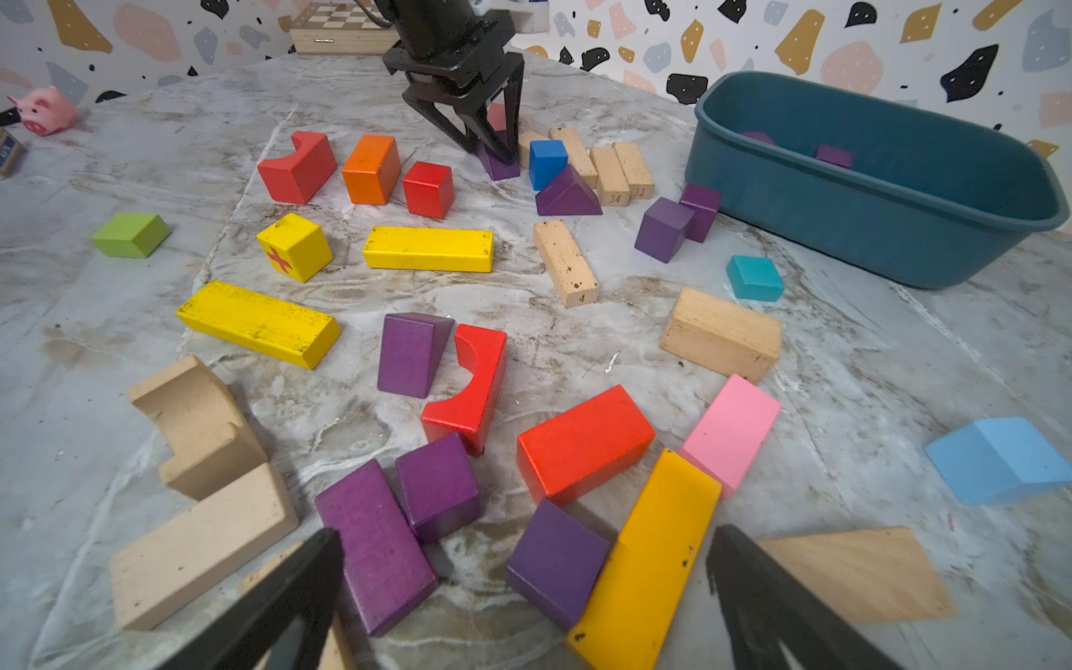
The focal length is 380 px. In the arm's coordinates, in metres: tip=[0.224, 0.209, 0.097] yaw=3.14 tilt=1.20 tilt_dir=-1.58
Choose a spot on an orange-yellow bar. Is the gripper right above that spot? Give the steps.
Orange-yellow bar: pixel (649, 556)
Going straight down, the gripper lands at: (526, 591)
Gap right in the picture ≈ 0.050 m
Gap up in the picture ≈ 0.014 m
Picture right, in the arm's axes = (cos(yaw), sin(yaw)) = (cos(3.14), sin(3.14)) = (-1.000, 0.002)
Picture up, in the arm's axes = (-sin(yaw), cos(yaw)) = (-0.002, -1.000)
Move = gap right × picture right + gap up × picture up = 0.050 × (-1.000, 0.002) + 0.014 × (-0.002, -1.000) = (-0.050, -0.014) m
New position = tip + move = (0.224, 0.209) + (-0.050, -0.014) = (0.174, 0.195) m
Length of the move = √((-0.050)² + (-0.014)²) = 0.052 m
Lined up (within 0.02 m)? 0.052 ≥ 0.02, so no
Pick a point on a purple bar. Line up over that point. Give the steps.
Purple bar: pixel (378, 545)
Going straight down, the gripper lands at: (526, 591)
Gap right in the picture ≈ -0.060 m
Gap up in the picture ≈ 0.016 m
Picture right, in the arm's axes = (cos(yaw), sin(yaw)) = (cos(3.14), sin(3.14)) = (-1.000, 0.002)
Picture up, in the arm's axes = (-sin(yaw), cos(yaw)) = (-0.002, -1.000)
Move = gap right × picture right + gap up × picture up = -0.060 × (-1.000, 0.002) + 0.016 × (-0.002, -1.000) = (0.060, -0.016) m
New position = tip + move = (0.224, 0.209) + (0.060, -0.016) = (0.284, 0.193) m
Length of the move = √(0.060² + (-0.016)²) = 0.062 m
Lined up already (within 0.02 m)? 0.062 ≥ 0.02, so no
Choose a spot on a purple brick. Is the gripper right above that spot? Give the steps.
Purple brick: pixel (498, 166)
Going straight down, the gripper lands at: (526, 591)
Gap right in the picture ≈ -0.030 m
Gap up in the picture ≈ 0.315 m
Picture right, in the arm's axes = (cos(yaw), sin(yaw)) = (cos(3.14), sin(3.14)) = (-1.000, 0.002)
Picture up, in the arm's axes = (-sin(yaw), cos(yaw)) = (-0.002, -1.000)
Move = gap right × picture right + gap up × picture up = -0.030 × (-1.000, 0.002) + 0.315 × (-0.002, -1.000) = (0.029, -0.315) m
New position = tip + move = (0.224, 0.209) + (0.029, -0.315) = (0.253, -0.106) m
Length of the move = √(0.029² + (-0.315)²) = 0.316 m
Lined up (within 0.02 m)? 0.316 ≥ 0.02, so no
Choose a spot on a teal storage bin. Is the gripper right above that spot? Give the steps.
Teal storage bin: pixel (869, 221)
Going straight down, the gripper lands at: (526, 591)
Gap right in the picture ≈ 0.245 m
Gap up in the picture ≈ 0.211 m
Picture right, in the arm's axes = (cos(yaw), sin(yaw)) = (cos(3.14), sin(3.14)) = (-1.000, 0.002)
Picture up, in the arm's axes = (-sin(yaw), cos(yaw)) = (-0.002, -1.000)
Move = gap right × picture right + gap up × picture up = 0.245 × (-1.000, 0.002) + 0.211 × (-0.002, -1.000) = (-0.245, -0.211) m
New position = tip + move = (0.224, 0.209) + (-0.245, -0.211) = (-0.021, -0.002) m
Length of the move = √((-0.245)² + (-0.211)²) = 0.323 m
Lined up (within 0.02 m)? 0.323 ≥ 0.02, so no
